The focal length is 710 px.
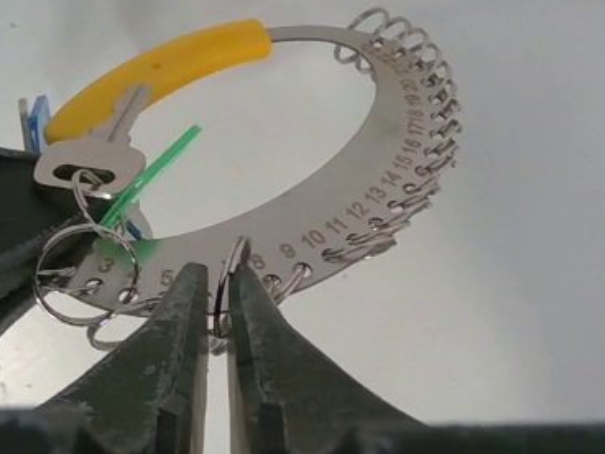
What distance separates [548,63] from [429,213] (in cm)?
8.1

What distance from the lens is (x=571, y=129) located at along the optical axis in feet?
1.073

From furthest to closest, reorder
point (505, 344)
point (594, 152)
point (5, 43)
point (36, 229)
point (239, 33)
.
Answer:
point (505, 344), point (594, 152), point (5, 43), point (239, 33), point (36, 229)

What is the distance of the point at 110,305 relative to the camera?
5.88 inches

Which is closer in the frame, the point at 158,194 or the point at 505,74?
the point at 158,194

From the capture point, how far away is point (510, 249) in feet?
1.114

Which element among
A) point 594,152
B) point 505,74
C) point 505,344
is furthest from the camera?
point 505,344

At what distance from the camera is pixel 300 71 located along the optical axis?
277 mm

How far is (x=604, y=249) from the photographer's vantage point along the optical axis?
0.357 metres

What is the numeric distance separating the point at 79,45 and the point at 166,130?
4.5cm

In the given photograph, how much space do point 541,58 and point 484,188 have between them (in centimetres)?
6.0

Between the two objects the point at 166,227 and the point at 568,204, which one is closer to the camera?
the point at 166,227

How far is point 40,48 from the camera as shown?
9.56 inches

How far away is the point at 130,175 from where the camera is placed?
0.537 ft

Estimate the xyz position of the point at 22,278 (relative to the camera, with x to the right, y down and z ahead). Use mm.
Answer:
(-59, 11, 143)

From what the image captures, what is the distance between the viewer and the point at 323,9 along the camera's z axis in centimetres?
27.1

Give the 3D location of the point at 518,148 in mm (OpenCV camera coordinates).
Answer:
(94, -35, 322)

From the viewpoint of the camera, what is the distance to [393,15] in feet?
0.923

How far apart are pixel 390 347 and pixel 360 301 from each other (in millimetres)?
30

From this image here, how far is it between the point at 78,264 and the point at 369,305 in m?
0.193

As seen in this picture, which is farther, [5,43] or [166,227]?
[166,227]

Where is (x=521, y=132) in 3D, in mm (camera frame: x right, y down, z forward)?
(95, -42, 319)

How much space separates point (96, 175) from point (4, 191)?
2.2 centimetres
